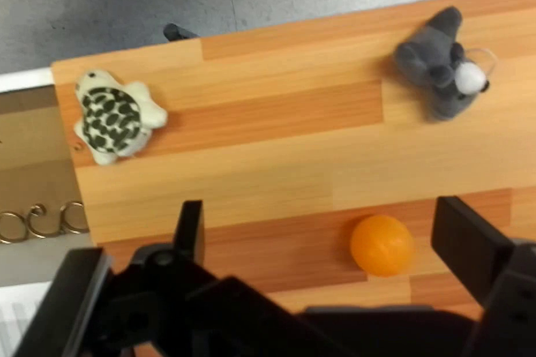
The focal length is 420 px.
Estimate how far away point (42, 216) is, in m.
0.426
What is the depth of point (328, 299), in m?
0.332
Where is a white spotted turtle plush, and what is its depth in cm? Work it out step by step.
Position in the image: (123, 115)
Edges: (83, 75), (140, 149)
Apparent size = √((140 − 83)² + (149 − 75)²) = 93 px
True size ≈ 6.1 cm
Depth = focal length × true size / apparent size = 420 × 6.1 / 93 = 27.5 cm
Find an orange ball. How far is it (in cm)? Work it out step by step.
Position in the image: (381, 241)
Edges: (350, 245), (413, 245)
Apparent size = 413 − 350 = 63 px
True size ≈ 4.2 cm
Depth = focal length × true size / apparent size = 420 × 4.2 / 63 = 28.0 cm
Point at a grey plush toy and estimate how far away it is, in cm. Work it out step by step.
Position in the image: (433, 63)
Edges: (420, 28), (472, 101)
Apparent size = √((472 − 420)² + (101 − 28)²) = 90 px
True size ≈ 5.4 cm
Depth = focal length × true size / apparent size = 420 × 5.4 / 90 = 25.2 cm
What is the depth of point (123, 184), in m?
0.313
